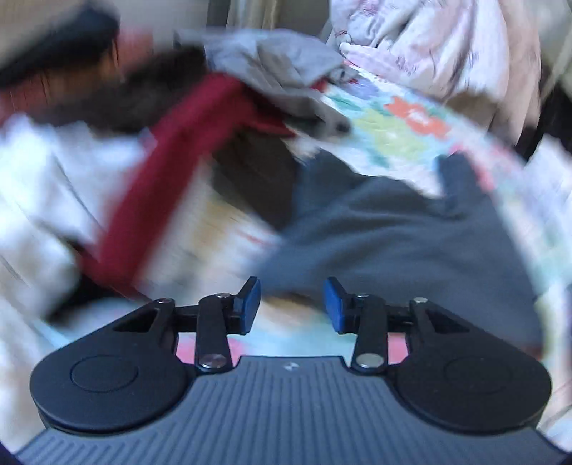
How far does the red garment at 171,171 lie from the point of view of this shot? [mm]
210 millimeters
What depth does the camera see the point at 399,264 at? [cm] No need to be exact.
26 centimeters
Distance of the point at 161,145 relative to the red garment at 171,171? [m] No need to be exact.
0.03 meters
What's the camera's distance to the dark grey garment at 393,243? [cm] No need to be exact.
28 centimeters
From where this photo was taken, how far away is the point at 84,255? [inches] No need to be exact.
6 inches
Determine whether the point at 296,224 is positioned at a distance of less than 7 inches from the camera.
Nope
